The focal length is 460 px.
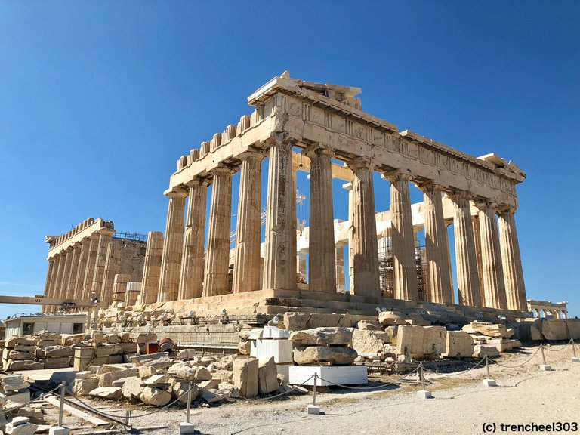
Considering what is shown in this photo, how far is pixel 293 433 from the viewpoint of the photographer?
21.9 ft

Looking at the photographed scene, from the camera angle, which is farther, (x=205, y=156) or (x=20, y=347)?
(x=205, y=156)

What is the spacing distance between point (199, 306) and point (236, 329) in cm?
637

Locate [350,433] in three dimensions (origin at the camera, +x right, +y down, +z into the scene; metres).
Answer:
(0.85, 3.08, 6.57)

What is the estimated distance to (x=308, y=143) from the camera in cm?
2217

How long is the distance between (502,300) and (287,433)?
88.9 feet

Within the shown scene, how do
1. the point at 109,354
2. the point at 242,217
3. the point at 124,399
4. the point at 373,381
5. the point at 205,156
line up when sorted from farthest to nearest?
the point at 205,156, the point at 242,217, the point at 109,354, the point at 373,381, the point at 124,399

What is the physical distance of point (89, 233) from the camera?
42531mm

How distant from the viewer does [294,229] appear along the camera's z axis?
67.2 ft

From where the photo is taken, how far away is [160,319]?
2112 cm

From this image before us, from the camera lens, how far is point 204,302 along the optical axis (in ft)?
72.2

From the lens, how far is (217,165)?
25.3 m

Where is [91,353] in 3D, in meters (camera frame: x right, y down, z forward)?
(-6.37, 4.36, 14.76)

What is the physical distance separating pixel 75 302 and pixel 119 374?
21.9m

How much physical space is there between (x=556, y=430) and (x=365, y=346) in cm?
738

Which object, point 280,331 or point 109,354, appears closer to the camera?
point 280,331

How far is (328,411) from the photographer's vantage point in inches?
322

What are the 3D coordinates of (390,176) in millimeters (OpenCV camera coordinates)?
(5561, -2287, 25641)

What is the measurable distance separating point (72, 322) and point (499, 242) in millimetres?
29588

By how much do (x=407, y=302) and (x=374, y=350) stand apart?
10106 mm

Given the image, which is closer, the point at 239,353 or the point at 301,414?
the point at 301,414

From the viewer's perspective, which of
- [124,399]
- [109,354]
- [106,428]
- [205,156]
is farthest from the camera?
[205,156]

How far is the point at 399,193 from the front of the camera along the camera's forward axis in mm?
25500
